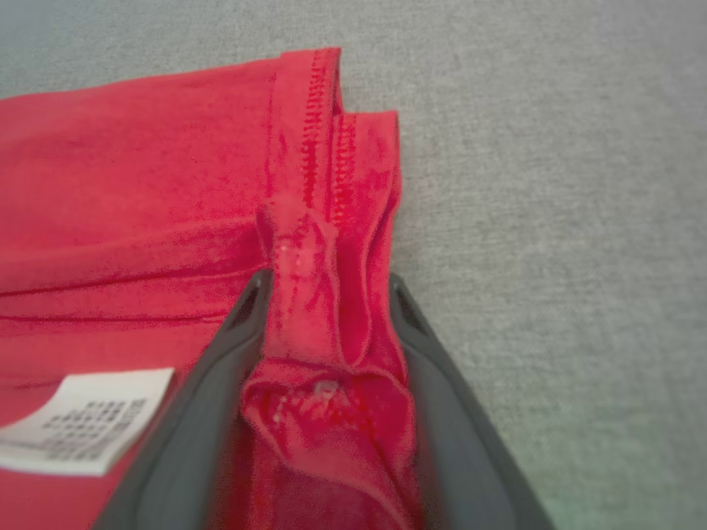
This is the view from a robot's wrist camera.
Prompt: Can you tell how far point (157,46) is from the camera, in inches? Answer in a sentence.
Response: From the viewpoint of this photo, point (157,46) is 5.2 in away.

Prompt: distance between point (60,46) and point (157,46), in inches? Answer in a sentence.
Response: distance from point (60,46) to point (157,46) is roughly 2.0 in

Prompt: How far from the camera would you say point (278,18) is, in inches? Answer in a sentence.
Response: The depth at point (278,18) is 5.2 in.

Prompt: Determine whether point (703,44) or point (60,46) is closer to the camera. Answer in a sentence.
Response: Looking at point (703,44) and point (60,46), what sits nearer the lens is point (703,44).

Prompt: How far into the scene is point (14,45), counting from the camera, in inches? Answer in a sentence.
Response: Along the camera's viewing axis, point (14,45) is 5.8 in out.

Prompt: Less than 2 in between the lens and point (355,40)?
Response: nope

Prompt: Check: point (397,18) nearer than 10 in to camera?
Response: yep

